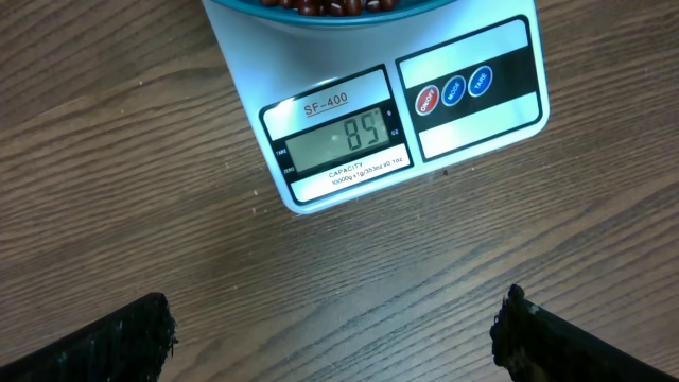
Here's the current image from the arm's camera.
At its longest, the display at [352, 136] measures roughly 5.2cm.
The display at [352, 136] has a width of 1.8cm.
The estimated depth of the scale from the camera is 17.7cm.
